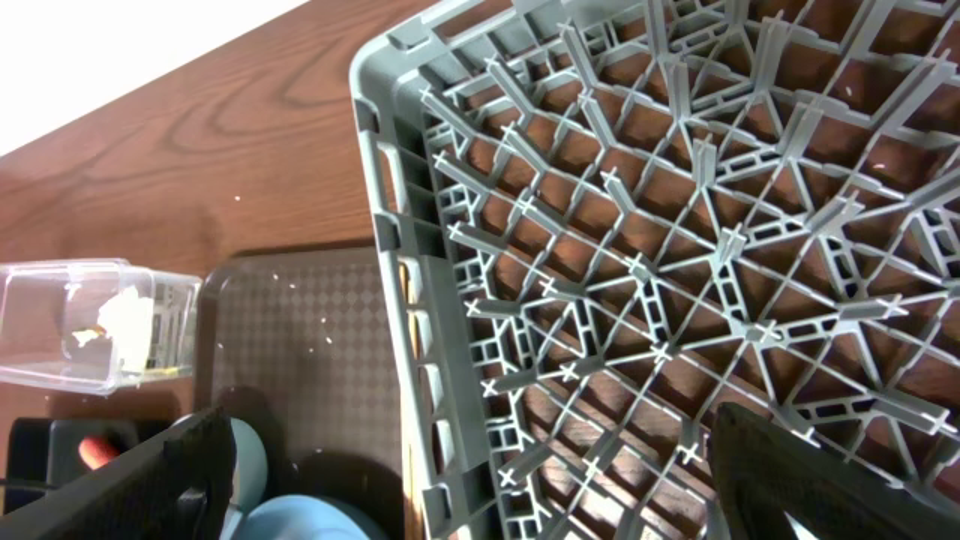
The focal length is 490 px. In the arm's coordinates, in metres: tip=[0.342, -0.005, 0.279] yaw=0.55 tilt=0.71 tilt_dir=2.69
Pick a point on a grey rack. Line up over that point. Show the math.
Grey rack: pixel (512, 324)
Going straight down, the gripper lands at: (641, 370)
Offset right in the picture ≈ -0.094 m
Offset up in the picture ≈ 0.033 m
Picture right, in the arm's axes = (cos(yaw), sin(yaw)) = (cos(0.55), sin(0.55)) = (0.853, 0.523)
Picture up, in the arm's axes = (-sin(yaw), cos(yaw)) = (-0.523, 0.853)
Move = offset right * picture right + offset up * picture up = -0.094 * (0.853, 0.523) + 0.033 * (-0.523, 0.853) = (-0.097, -0.021) m
Goal = tip + move = (0.342, -0.005) + (-0.097, -0.021) = (0.245, -0.026) m
Length of the move = sqrt((-0.097)^2 + (-0.021)^2) = 0.099 m
Lined up already (within 0.02 m)? 0.099 >= 0.02, so no
